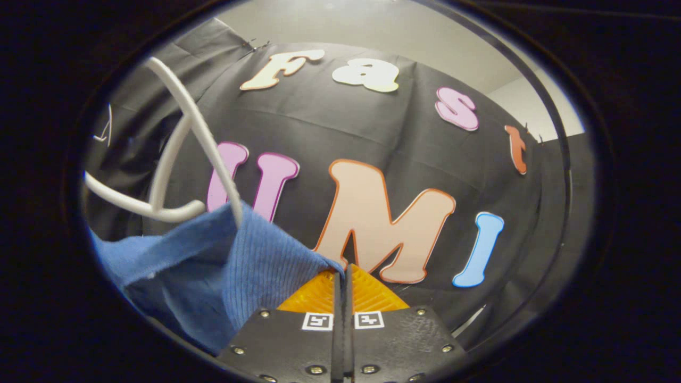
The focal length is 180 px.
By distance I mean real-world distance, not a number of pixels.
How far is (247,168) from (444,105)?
2.255 feet

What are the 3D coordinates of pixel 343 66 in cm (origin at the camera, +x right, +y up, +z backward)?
(0.4, 55.7, -47.8)

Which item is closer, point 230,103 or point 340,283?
point 340,283

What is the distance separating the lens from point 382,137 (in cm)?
42.5

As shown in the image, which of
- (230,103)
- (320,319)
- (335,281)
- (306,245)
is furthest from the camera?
(230,103)

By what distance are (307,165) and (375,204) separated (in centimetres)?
19.8

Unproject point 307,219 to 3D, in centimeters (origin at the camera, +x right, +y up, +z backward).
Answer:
(-8.2, -6.8, -39.5)

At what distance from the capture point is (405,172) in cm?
41.3

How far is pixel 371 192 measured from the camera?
40.0 centimetres

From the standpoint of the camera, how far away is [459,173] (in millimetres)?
412

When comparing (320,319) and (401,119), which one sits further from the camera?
(401,119)

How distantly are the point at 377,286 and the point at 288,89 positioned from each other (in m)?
0.623

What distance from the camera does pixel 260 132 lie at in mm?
422

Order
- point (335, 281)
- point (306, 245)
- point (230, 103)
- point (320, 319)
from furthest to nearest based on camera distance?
point (230, 103) > point (306, 245) > point (335, 281) > point (320, 319)

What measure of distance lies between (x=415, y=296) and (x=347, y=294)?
445 millimetres

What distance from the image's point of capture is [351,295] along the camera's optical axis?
90 mm

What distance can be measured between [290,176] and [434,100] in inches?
22.41

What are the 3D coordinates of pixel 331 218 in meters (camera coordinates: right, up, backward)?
(-0.026, -0.065, -0.395)

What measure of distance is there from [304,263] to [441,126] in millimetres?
560

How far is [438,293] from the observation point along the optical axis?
381 millimetres

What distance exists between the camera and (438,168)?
415 mm

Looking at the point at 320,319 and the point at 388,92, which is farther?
the point at 388,92

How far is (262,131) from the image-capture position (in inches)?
16.62
